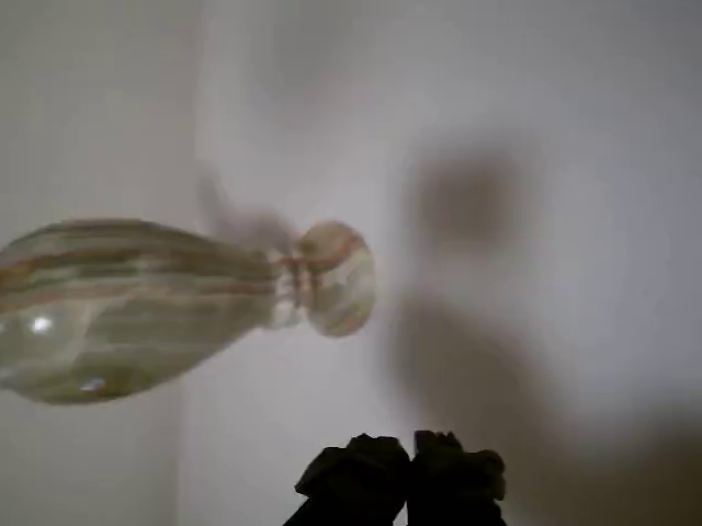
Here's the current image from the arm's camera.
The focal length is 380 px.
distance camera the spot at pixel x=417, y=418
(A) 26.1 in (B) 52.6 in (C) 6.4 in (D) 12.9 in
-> (C)
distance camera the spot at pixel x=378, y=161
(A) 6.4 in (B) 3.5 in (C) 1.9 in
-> (A)
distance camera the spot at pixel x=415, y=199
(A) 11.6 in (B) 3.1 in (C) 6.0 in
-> (C)
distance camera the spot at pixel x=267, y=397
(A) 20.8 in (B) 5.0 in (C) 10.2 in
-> (C)
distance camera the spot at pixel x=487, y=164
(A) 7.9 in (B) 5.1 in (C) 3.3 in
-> (B)
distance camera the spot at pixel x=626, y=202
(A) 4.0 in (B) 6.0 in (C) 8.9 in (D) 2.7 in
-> (A)
